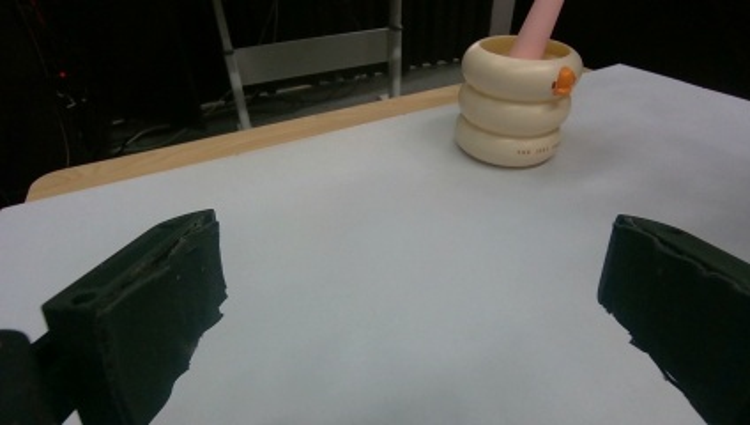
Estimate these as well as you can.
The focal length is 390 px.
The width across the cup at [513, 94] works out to 9 centimetres.
